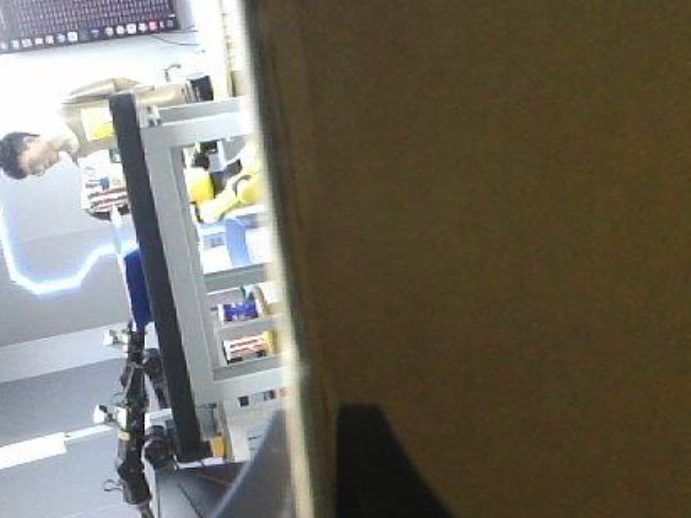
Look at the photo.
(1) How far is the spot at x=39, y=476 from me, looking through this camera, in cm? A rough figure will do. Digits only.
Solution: 409
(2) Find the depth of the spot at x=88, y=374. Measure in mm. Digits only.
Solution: 4991
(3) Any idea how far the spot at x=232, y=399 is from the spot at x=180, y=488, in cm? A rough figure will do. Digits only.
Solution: 25
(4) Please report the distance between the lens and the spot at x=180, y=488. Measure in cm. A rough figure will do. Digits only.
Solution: 169
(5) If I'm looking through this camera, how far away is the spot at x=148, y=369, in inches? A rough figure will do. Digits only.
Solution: 83
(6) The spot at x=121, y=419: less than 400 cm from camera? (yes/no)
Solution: yes
